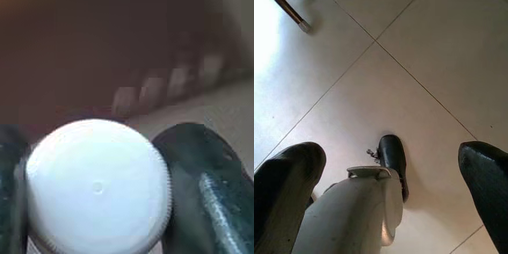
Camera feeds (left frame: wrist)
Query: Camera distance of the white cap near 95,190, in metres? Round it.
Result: About 0.08m
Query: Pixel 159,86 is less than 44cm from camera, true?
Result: No
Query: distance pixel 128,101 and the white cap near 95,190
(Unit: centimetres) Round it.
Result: About 96cm
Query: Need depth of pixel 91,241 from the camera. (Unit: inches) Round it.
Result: About 3in
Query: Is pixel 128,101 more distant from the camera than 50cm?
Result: Yes
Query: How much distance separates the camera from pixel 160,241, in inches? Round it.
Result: About 4in
